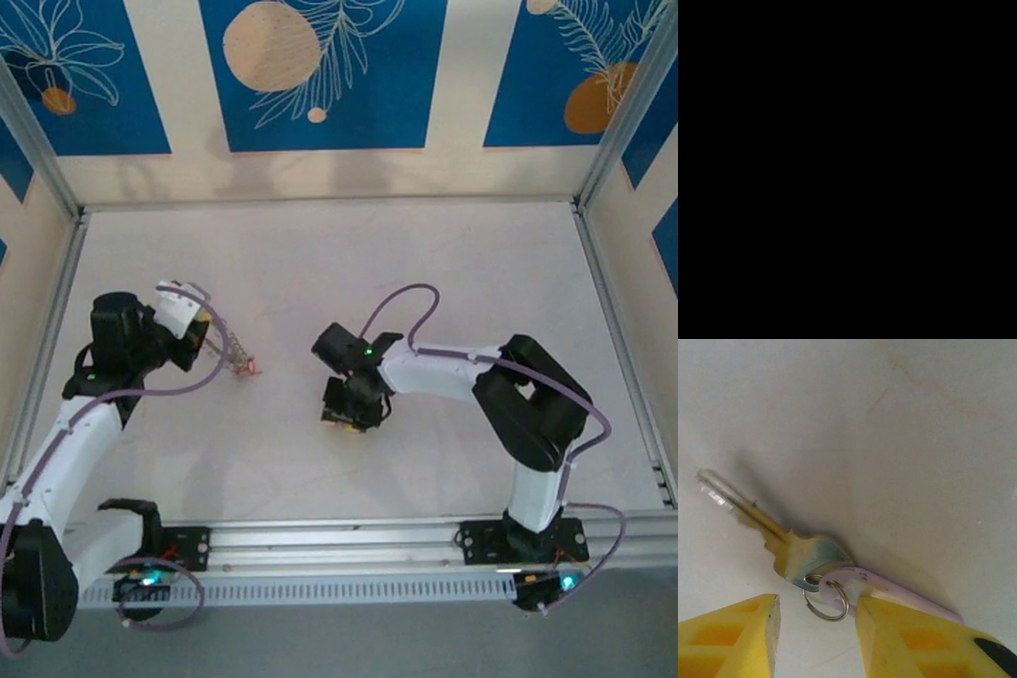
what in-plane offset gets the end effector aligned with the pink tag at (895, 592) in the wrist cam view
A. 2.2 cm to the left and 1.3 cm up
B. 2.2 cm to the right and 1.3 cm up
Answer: B
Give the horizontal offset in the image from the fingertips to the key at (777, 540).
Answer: 1.4 cm to the left.
